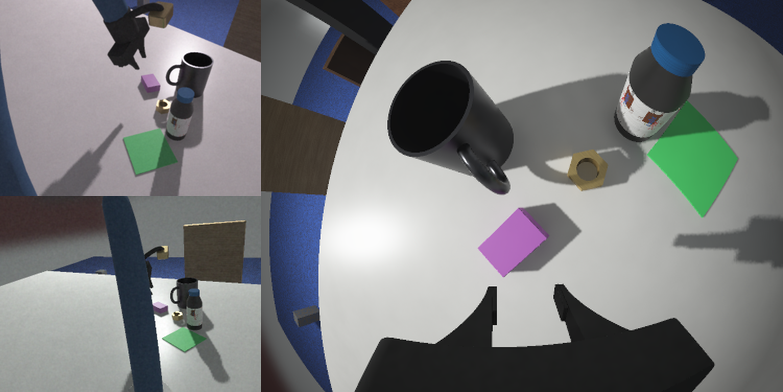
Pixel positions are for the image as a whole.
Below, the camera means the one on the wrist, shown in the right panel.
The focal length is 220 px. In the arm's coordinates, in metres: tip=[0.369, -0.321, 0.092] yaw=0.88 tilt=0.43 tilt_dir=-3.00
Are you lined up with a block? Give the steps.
Block: pixel (513, 241)
Spot straight below the gripper: (543, 261)
Offset right in the image ≈ -0.026 m
Offset up in the image ≈ 0.020 m
Image right, in the arm's axes = (cos(yaw), sin(yaw)) = (cos(0.88), sin(0.88)) = (0.637, 0.771)
Image up, in the arm's axes = (-sin(yaw), cos(yaw)) = (-0.771, 0.637)
Move = offset right * image right + offset up * image up = -0.026 * (0.637, 0.771) + 0.020 * (-0.771, 0.637) = (-0.032, -0.007) m
Target = tip + move = (0.369, -0.321) + (-0.032, -0.007) = (0.337, -0.328) m
Length of the move = sqrt((-0.032)^2 + (-0.007)^2) = 0.033 m
Lined up (within 0.02 m)? 0.033 >= 0.02, so no
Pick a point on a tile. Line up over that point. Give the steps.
Tile: pixel (694, 158)
Spot straight below the gripper: (543, 261)
Offset right in the image ≈ 0.157 m
Offset up in the image ≈ 0.097 m
Image right, in the arm's axes = (cos(yaw), sin(yaw)) = (cos(0.88), sin(0.88)) = (0.637, 0.771)
Image up, in the arm's axes = (-sin(yaw), cos(yaw)) = (-0.771, 0.637)
Move = offset right * image right + offset up * image up = 0.157 * (0.637, 0.771) + 0.097 * (-0.771, 0.637) = (0.025, 0.183) m
Target = tip + move = (0.369, -0.321) + (0.025, 0.183) = (0.394, -0.138) m
Length of the move = sqrt(0.025^2 + 0.183^2) = 0.185 m
Lined up before moving (within 0.02 m)? 0.185 >= 0.02, so no
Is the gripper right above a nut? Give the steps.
Nut: pixel (588, 158)
Spot straight below the gripper: (543, 261)
Offset right in the image ≈ 0.041 m
Offset up in the image ≈ 0.093 m
Image right, in the arm's axes = (cos(yaw), sin(yaw)) = (cos(0.88), sin(0.88)) = (0.637, 0.771)
Image up, in the arm's axes = (-sin(yaw), cos(yaw)) = (-0.771, 0.637)
Move = offset right * image right + offset up * image up = 0.041 * (0.637, 0.771) + 0.093 * (-0.771, 0.637) = (-0.046, 0.091) m
Target = tip + move = (0.369, -0.321) + (-0.046, 0.091) = (0.323, -0.230) m
Length of the move = sqrt((-0.046)^2 + 0.091^2) = 0.102 m
Lined up (within 0.02 m)? 0.102 >= 0.02, so no
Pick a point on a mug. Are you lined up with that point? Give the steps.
Mug: pixel (440, 114)
Spot straight below the gripper: (543, 261)
Offset right in the image ≈ -0.094 m
Offset up in the image ≈ 0.142 m
Image right, in the arm's axes = (cos(yaw), sin(yaw)) = (cos(0.88), sin(0.88)) = (0.637, 0.771)
Image up, in the arm's axes = (-sin(yaw), cos(yaw)) = (-0.771, 0.637)
Move = offset right * image right + offset up * image up = -0.094 * (0.637, 0.771) + 0.142 * (-0.771, 0.637) = (-0.169, 0.018) m
Target = tip + move = (0.369, -0.321) + (-0.169, 0.018) = (0.200, -0.303) m
Length of the move = sqrt((-0.169)^2 + 0.018^2) = 0.170 m
Lined up (within 0.02 m)? 0.170 >= 0.02, so no
